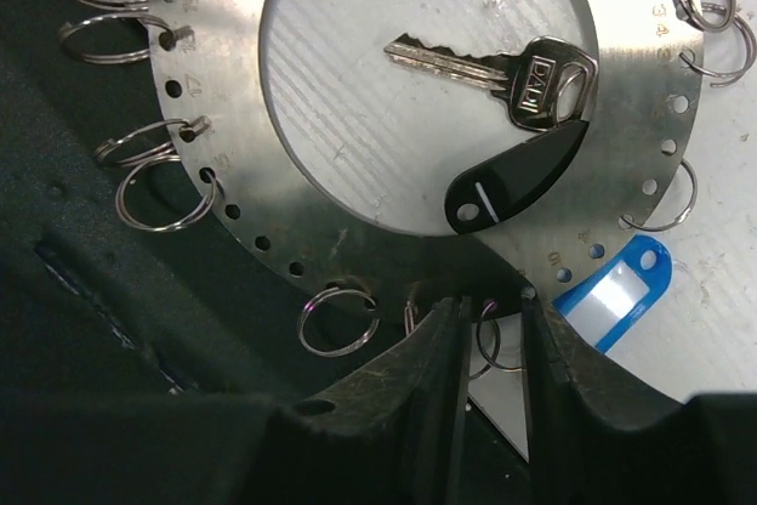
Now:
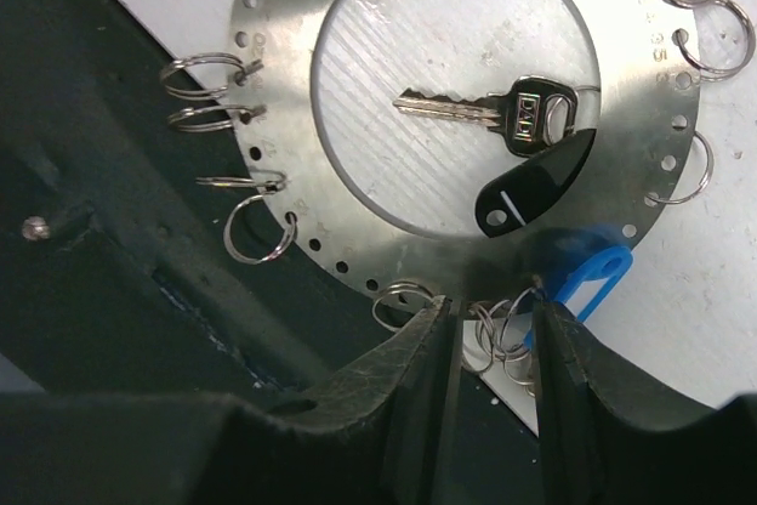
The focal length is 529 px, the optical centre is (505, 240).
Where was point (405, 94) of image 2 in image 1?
[401, 39]
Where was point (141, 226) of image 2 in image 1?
[24, 183]
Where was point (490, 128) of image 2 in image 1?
[494, 92]
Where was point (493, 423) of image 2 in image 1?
[464, 433]
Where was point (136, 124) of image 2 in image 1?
[28, 48]
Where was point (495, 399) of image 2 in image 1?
[469, 406]
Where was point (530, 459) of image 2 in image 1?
[504, 470]
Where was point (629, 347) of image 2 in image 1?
[620, 344]
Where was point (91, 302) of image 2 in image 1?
out of view
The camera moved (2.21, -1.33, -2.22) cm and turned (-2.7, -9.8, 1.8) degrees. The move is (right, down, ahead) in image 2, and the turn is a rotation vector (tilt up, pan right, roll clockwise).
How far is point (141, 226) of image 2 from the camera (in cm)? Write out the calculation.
Same point in image 1: (24, 183)
Lens distortion: too large to triangulate
Depth ~ 17.7 cm
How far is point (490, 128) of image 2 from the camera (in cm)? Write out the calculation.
Same point in image 1: (494, 92)
Lens distortion: small
Without the rotation = (494, 92) rotated by (2.7, 9.8, -1.8) degrees = (580, 62)
Disparity in x = 580 - 490 = 90 px
Pixels from centre = 580 - 505 = 75 px
Depth = (focal length * move right - pixels from centre * move ahead) / disparity = (529 * 2.21 - 75 * (-2.22)) / 90 = (1169.09 - (-166.5)) / 90 = 1335.59 / 90 = 14.8 cm
